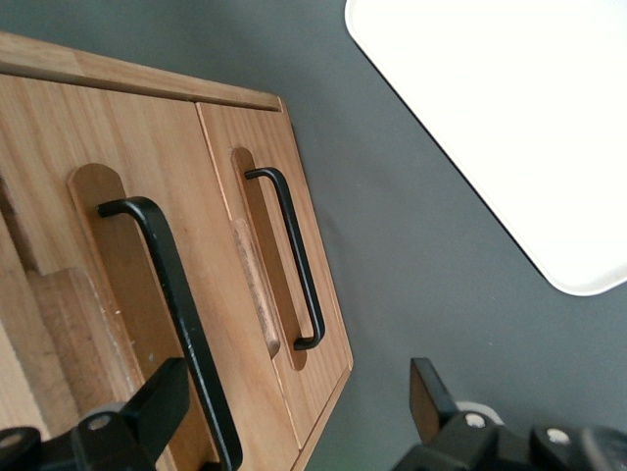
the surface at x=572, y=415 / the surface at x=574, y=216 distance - 22.4 centimeters
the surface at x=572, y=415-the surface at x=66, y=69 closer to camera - the surface at x=66, y=69
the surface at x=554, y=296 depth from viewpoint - 38.6 centimeters
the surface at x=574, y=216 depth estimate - 36.0 centimeters
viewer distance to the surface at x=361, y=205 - 43.8 centimeters
